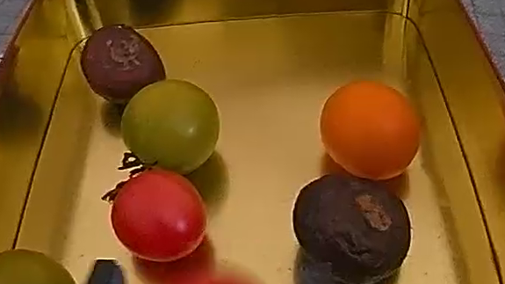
### Find the true width of the red fruit @ (160, 215). Use a full sentence.
The real-world width of the red fruit @ (160, 215) is close to 31 mm.

### I want to know how far the red fruit @ (160, 215) is from the camera. Use a full sentence.
The red fruit @ (160, 215) has a depth from the camera of 170 mm.

### how far away is the dark passion fruit @ (349, 223) from the camera in this shot
Use a full sentence.
From the lens, the dark passion fruit @ (349, 223) is about 154 mm away.

### Estimate depth: the gold tin tray @ (272, 21). Use a full sentence.
The camera sees the gold tin tray @ (272, 21) at a depth of 264 mm.

